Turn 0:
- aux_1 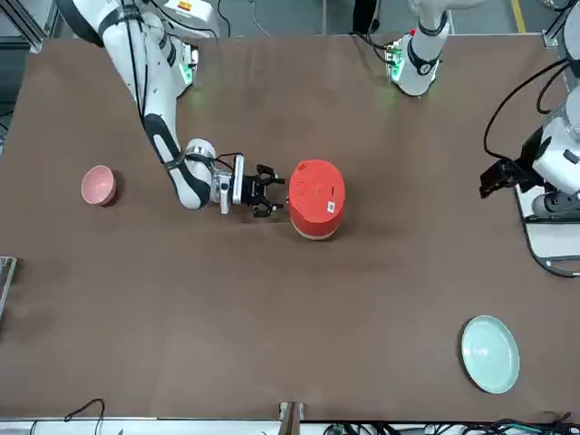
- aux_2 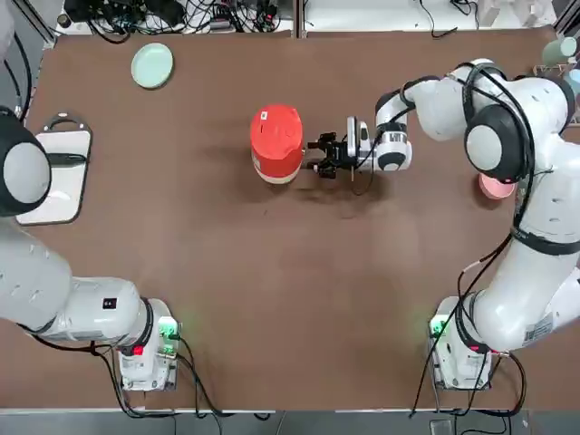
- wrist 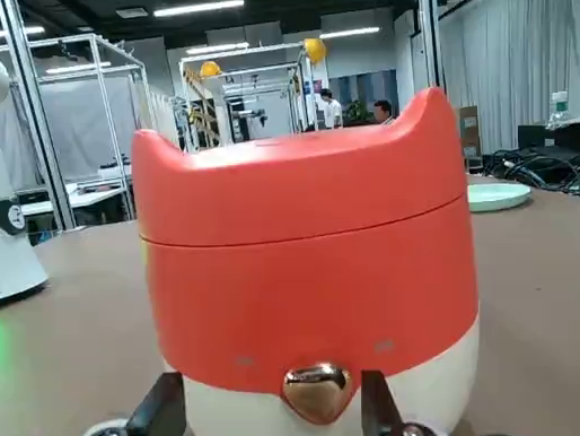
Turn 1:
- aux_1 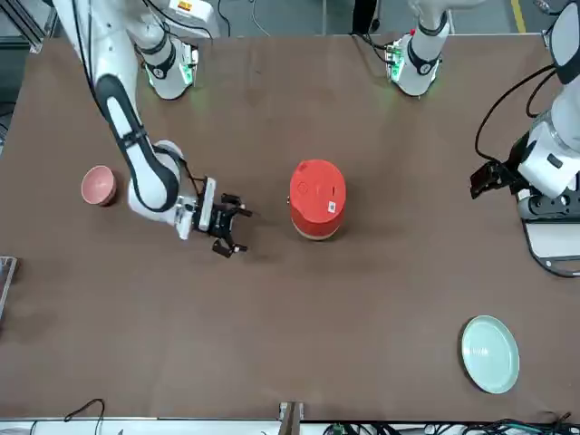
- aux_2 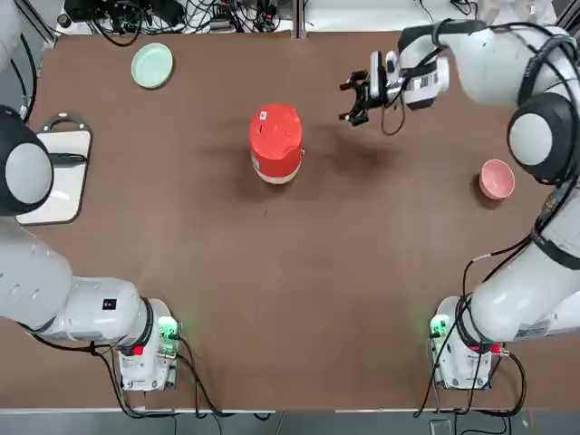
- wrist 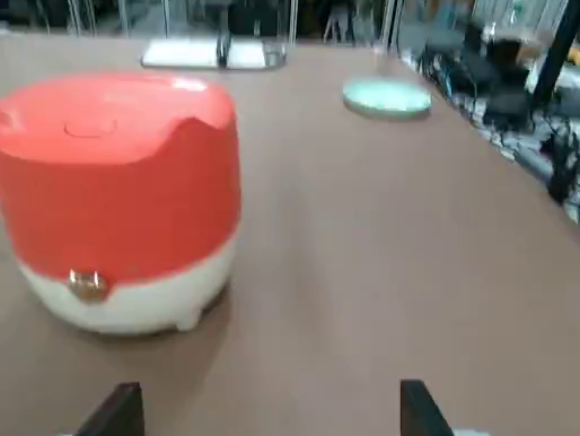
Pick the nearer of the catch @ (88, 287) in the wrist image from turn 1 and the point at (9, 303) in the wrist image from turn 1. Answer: The catch @ (88, 287) in the wrist image from turn 1
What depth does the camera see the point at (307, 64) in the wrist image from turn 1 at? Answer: About 104 centimetres
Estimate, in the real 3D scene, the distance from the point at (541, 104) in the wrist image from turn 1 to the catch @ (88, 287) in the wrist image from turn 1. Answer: About 91 centimetres
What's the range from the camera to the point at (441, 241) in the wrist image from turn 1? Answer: About 49 centimetres
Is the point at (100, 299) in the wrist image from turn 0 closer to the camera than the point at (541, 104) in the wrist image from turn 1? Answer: Yes
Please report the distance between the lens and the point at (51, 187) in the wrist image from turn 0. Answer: About 128 centimetres
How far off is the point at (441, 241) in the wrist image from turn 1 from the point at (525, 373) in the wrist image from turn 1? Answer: About 18 centimetres
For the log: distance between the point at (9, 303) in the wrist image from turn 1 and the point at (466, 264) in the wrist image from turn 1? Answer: About 44 centimetres
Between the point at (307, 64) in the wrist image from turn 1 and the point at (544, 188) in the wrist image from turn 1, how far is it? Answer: About 63 centimetres
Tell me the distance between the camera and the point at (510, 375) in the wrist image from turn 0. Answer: About 29 centimetres
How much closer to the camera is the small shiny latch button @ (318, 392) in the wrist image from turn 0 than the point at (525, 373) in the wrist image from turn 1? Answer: 19 centimetres
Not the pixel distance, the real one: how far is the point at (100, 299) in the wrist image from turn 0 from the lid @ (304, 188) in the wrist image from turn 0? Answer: About 52 centimetres
